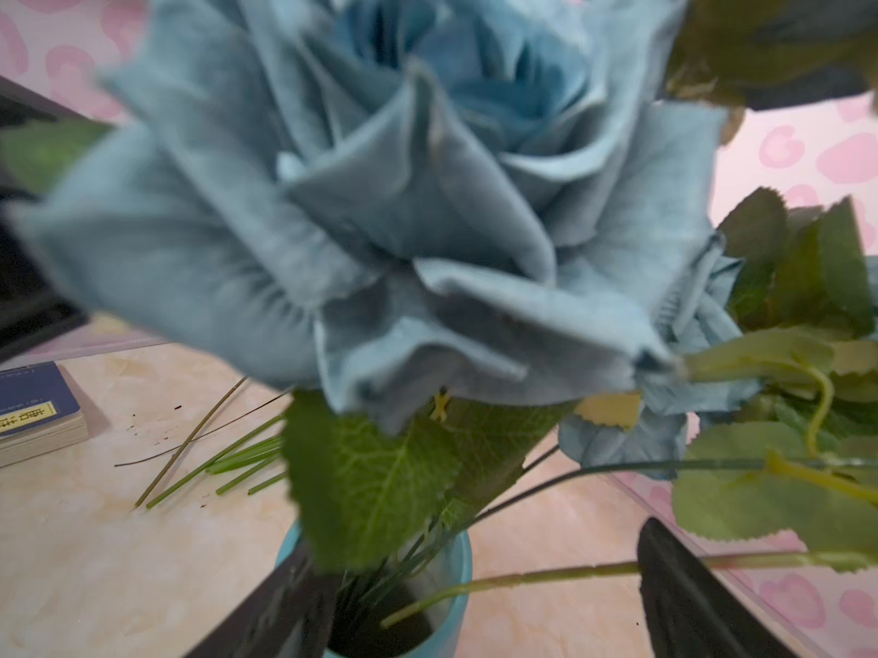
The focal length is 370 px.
The bright blue rose seen at (302, 206) closer than 0.039 meters to the fingertips?
=> No
